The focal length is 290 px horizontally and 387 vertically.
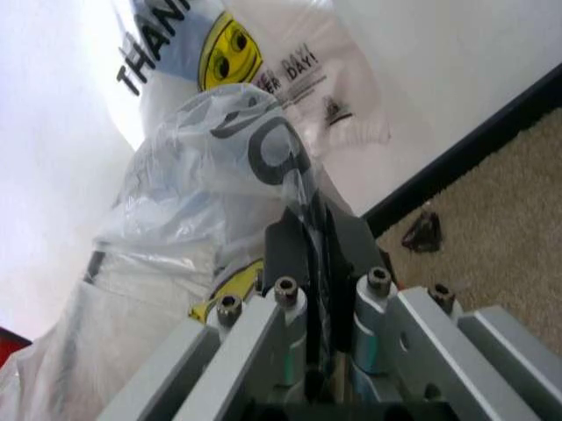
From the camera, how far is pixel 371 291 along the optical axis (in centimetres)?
8.5

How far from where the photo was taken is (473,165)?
462mm

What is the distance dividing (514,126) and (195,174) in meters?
0.493

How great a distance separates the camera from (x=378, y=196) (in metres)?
0.504

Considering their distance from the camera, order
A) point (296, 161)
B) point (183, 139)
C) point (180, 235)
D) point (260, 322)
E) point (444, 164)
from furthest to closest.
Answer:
point (444, 164)
point (180, 235)
point (183, 139)
point (296, 161)
point (260, 322)

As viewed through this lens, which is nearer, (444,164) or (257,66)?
(257,66)

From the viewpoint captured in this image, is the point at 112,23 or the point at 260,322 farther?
the point at 112,23

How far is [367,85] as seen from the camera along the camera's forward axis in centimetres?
31.4

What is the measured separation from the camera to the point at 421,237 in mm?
481

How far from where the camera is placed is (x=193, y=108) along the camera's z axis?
157 millimetres

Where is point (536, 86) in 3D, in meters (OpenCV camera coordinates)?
(0.368, -0.134, 0.402)

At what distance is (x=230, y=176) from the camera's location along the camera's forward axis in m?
0.141

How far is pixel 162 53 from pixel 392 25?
29.0 centimetres

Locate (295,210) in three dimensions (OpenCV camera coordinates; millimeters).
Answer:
(7, 0, 114)

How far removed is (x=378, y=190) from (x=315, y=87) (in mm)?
212

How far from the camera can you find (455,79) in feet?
1.306

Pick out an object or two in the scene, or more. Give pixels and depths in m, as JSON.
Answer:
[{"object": "bag", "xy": [220, 167], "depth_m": 0.142}]

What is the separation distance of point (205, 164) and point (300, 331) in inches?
3.53
